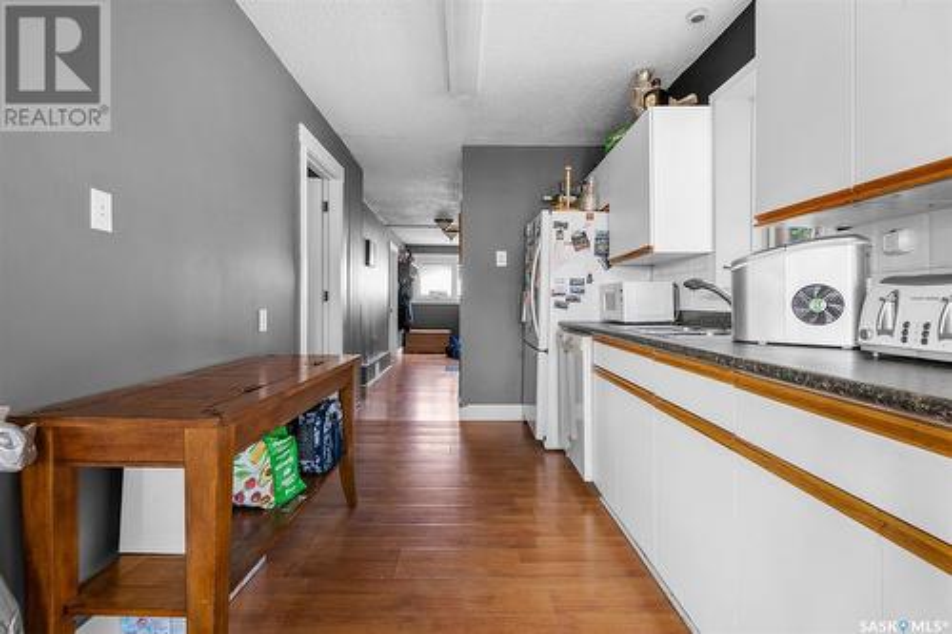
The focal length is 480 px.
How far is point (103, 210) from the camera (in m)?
1.42
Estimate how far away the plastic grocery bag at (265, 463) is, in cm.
178.4
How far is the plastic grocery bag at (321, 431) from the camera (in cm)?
222.1
